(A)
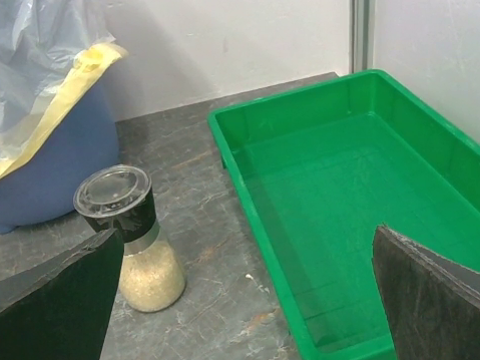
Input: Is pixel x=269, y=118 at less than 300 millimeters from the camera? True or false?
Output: False
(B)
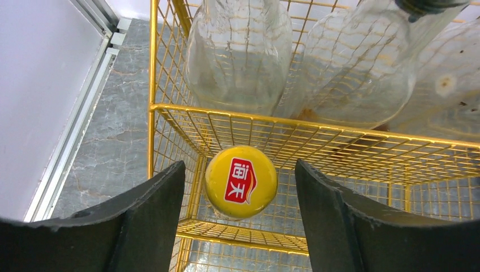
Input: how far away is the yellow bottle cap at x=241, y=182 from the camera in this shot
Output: 107 millimeters
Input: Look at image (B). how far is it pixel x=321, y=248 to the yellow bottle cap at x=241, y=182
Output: 43 millimeters
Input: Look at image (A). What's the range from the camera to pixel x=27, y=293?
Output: 89 millimeters
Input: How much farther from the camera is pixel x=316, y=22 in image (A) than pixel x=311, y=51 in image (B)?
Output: 570 millimeters
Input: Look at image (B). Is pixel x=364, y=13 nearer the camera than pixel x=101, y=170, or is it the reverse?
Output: Pixel x=364, y=13
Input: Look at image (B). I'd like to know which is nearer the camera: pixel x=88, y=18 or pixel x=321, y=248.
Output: Pixel x=321, y=248
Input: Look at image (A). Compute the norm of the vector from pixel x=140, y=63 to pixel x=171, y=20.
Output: 82 millimeters
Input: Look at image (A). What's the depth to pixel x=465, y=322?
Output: 84 millimeters
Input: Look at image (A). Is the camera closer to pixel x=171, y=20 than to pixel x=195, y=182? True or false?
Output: False
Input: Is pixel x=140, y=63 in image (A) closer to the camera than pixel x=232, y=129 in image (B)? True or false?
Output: False
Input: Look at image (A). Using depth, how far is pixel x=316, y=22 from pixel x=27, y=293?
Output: 680 millimeters
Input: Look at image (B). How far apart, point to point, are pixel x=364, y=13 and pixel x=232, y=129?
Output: 100 millimeters
